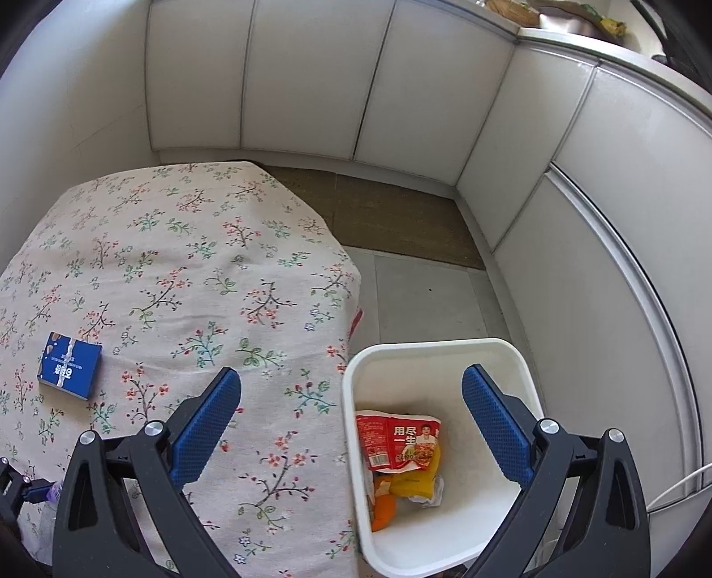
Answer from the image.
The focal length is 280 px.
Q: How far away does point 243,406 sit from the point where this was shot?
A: Roughly 19.1 cm from the viewpoint.
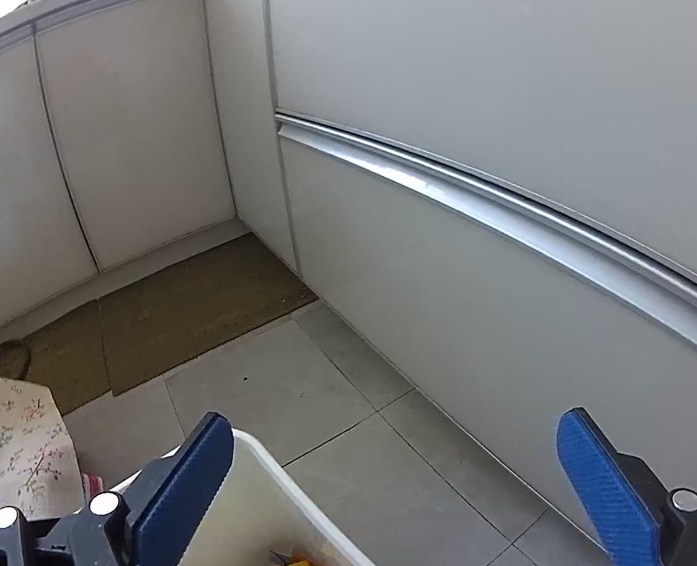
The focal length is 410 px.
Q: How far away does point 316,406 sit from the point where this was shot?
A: Roughly 64.2 cm from the viewpoint.
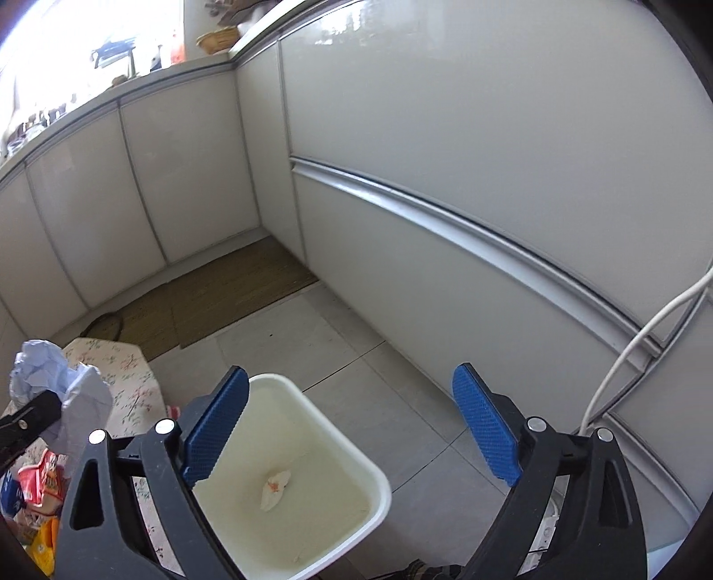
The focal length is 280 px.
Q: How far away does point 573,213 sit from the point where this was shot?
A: Roughly 17.2 cm from the viewpoint.
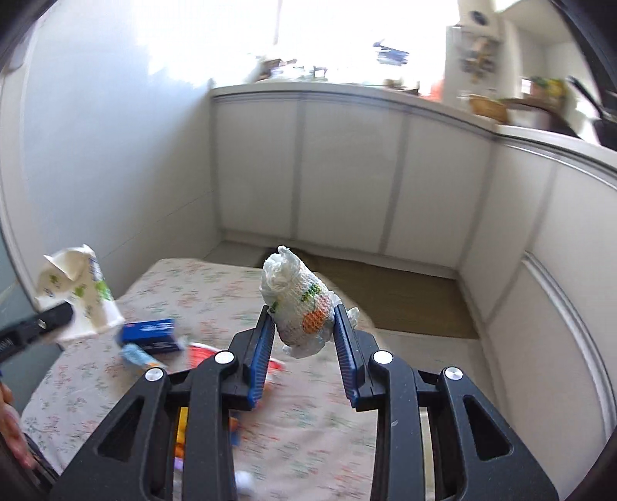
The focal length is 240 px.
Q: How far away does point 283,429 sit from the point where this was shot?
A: Roughly 26.1 cm from the viewpoint.
